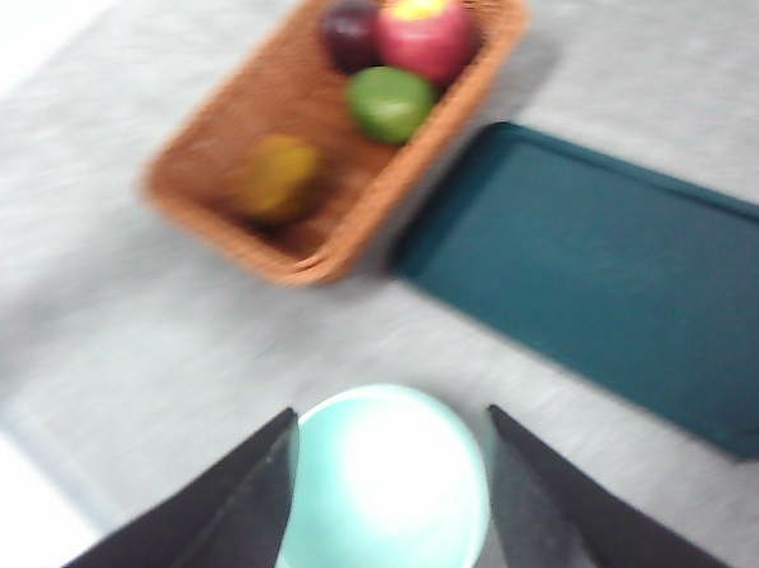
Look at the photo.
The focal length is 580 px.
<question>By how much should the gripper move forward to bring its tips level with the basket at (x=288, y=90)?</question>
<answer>421 millimetres</answer>
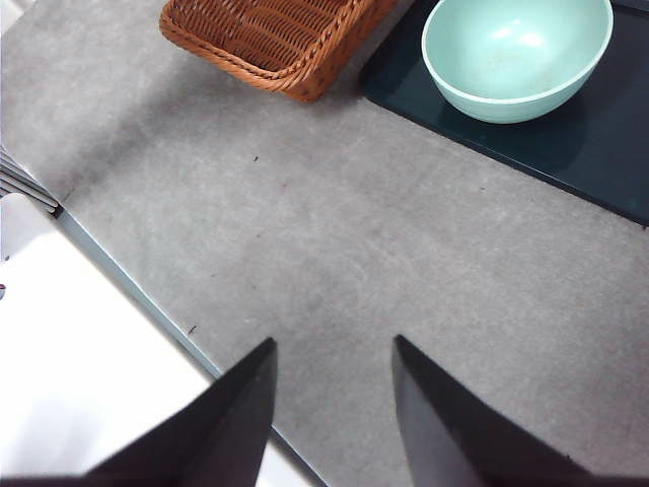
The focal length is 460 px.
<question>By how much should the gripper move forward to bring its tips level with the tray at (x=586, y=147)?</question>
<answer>216 millimetres</answer>
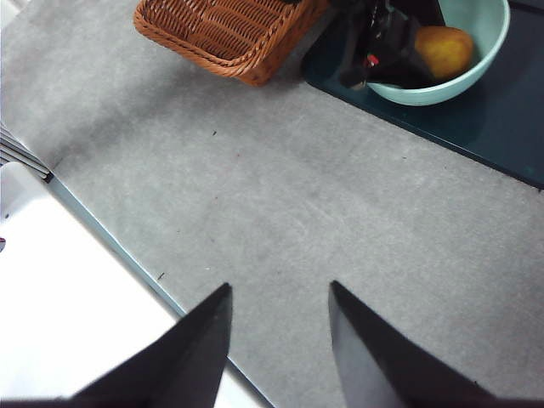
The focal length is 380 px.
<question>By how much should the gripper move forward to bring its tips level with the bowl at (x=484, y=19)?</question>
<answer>244 millimetres</answer>
